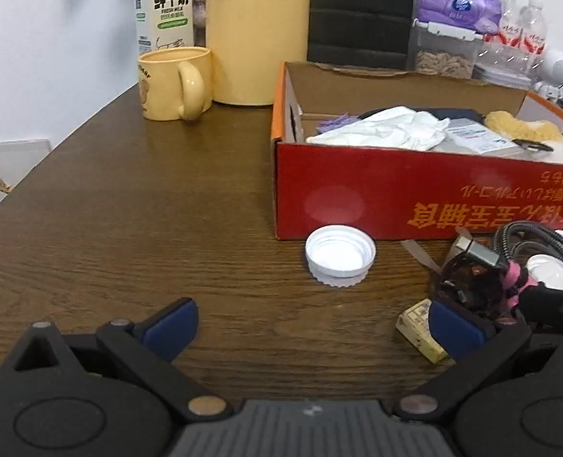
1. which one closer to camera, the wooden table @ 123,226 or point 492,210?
point 492,210
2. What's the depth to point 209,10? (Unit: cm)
39.7 cm
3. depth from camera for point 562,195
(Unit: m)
0.209 m
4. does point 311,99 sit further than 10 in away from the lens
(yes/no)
yes
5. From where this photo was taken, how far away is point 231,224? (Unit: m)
0.257 m
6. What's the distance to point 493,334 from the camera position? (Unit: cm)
9.1 cm
